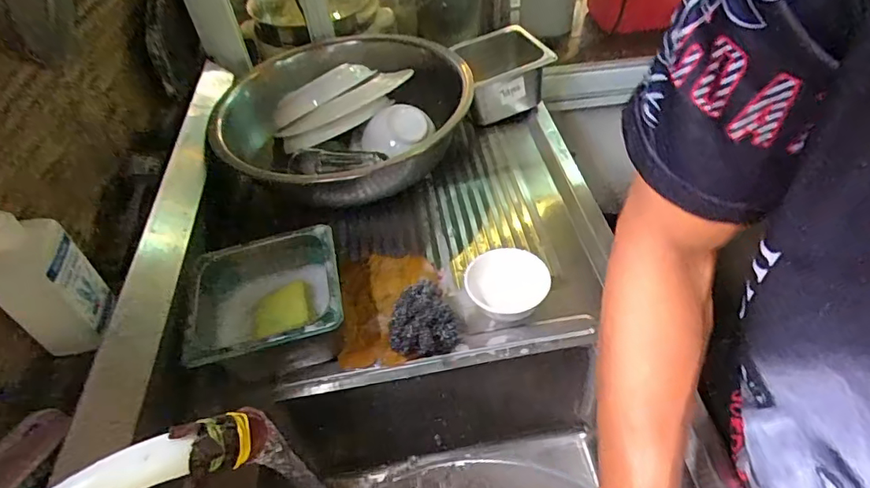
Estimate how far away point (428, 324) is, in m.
0.58
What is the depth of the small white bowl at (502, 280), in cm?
62.7
